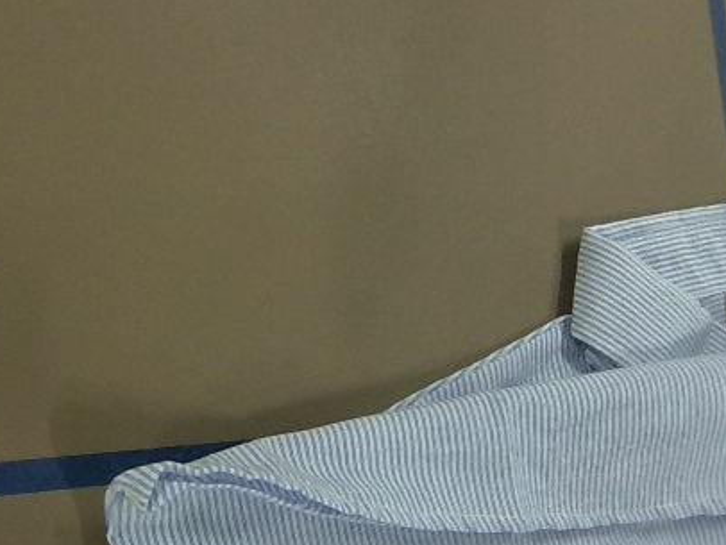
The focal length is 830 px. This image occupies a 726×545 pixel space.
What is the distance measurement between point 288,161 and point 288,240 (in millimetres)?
28

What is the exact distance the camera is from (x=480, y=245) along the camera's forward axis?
0.32m

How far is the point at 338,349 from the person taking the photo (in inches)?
11.30

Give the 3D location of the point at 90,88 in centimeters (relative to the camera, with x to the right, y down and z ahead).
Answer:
(-8.8, -6.0, 26.3)

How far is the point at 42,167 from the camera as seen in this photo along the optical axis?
0.832 feet

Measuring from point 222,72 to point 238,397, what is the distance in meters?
0.11

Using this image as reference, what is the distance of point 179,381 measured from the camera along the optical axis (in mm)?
262

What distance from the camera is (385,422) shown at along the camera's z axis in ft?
0.89

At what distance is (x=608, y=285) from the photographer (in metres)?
0.33

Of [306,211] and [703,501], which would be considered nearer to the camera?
[306,211]

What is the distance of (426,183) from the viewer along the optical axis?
0.31 m

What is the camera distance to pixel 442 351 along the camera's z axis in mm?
304

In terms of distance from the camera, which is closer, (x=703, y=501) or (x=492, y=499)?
(x=492, y=499)

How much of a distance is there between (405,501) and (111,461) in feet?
0.30

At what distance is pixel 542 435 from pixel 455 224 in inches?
3.22

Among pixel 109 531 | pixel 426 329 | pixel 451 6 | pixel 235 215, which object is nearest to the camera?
pixel 109 531

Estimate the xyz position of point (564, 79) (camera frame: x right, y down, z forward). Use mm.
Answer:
(81, -78, 344)

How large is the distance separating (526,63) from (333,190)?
0.335 ft

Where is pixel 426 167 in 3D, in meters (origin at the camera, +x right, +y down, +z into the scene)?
(0.023, -0.039, 0.312)

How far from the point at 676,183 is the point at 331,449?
0.20m

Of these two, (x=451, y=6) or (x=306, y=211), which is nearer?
(x=306, y=211)

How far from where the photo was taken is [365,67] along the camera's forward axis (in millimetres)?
307

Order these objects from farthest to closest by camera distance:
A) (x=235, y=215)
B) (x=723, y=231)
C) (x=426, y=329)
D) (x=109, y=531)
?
(x=723, y=231) → (x=426, y=329) → (x=235, y=215) → (x=109, y=531)
